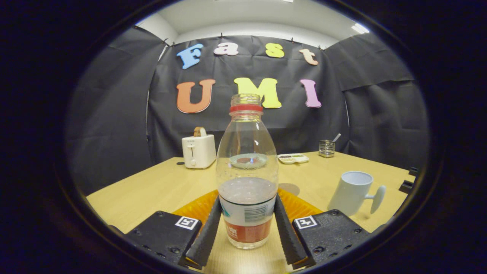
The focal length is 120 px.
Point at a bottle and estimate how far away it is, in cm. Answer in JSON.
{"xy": [247, 166], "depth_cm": 9.9}
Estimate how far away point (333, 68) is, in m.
0.860
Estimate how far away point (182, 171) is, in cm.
48.2
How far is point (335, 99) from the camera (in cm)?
86.7
